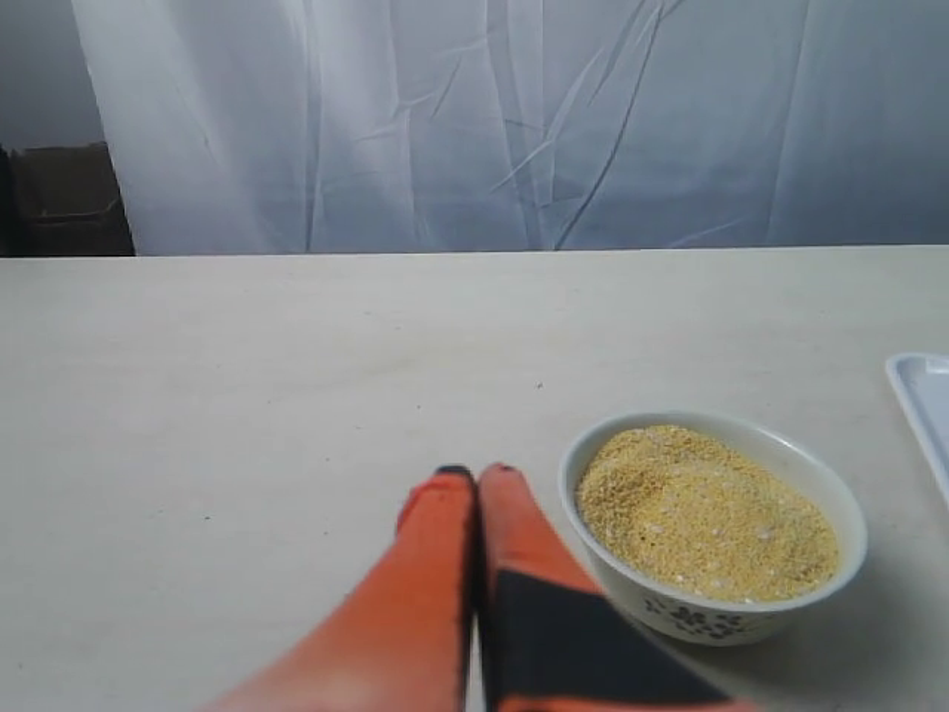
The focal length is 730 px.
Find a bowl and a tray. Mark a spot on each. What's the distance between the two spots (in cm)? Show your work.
Bowl: pixel (687, 616), depth ≈ 27.9 cm
Tray: pixel (917, 374), depth ≈ 49.6 cm
Offset in the image plane ≈ 23.0 cm
Depth offset = 49.6 - 27.9 = 21.7 cm
Total distance = √(offset in the image plane² + depth offset²) = √(23.0² + 21.7²) = 31.6 cm
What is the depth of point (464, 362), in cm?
51.8
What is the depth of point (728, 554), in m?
0.300
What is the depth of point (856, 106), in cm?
74.9
